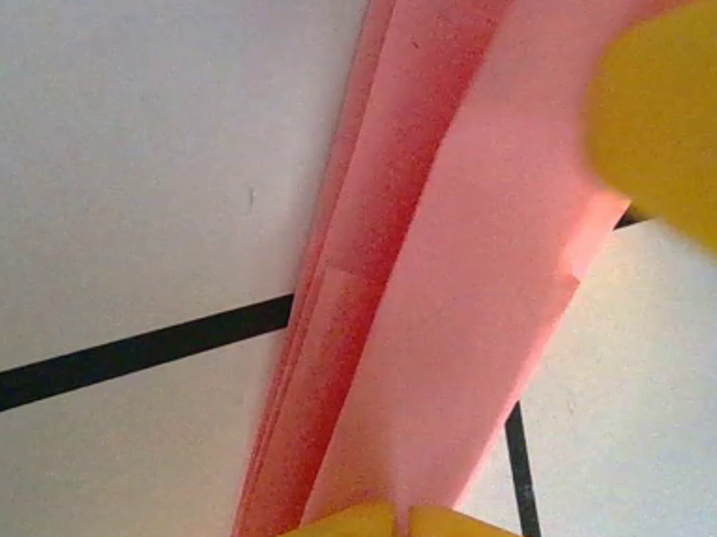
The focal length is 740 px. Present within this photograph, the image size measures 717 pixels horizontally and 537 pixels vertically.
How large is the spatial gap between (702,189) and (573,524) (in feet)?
0.265

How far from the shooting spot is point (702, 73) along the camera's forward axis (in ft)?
0.207

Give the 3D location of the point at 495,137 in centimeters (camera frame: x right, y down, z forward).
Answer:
(1.8, -1.7, 9.7)

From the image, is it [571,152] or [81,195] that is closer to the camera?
[81,195]

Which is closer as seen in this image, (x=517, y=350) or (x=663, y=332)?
(x=517, y=350)

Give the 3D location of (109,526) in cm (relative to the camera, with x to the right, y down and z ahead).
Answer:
(-2.8, 2.9, 8.3)

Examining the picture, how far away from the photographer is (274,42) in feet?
0.309

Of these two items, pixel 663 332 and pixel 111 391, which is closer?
pixel 111 391

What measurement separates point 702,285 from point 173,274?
10.9 centimetres

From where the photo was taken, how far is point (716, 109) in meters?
0.061

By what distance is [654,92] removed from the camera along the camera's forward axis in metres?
0.069

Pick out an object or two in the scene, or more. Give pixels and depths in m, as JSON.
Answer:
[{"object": "white tiled table", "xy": [40, 98], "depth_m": 0.079}, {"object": "paper plane", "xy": [450, 247], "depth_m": 0.097}]

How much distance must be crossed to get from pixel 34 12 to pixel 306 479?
61mm

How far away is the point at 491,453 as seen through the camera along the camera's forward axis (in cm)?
11.4

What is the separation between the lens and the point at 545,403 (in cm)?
12.1

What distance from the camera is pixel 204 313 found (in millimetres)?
89

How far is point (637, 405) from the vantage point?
0.135m
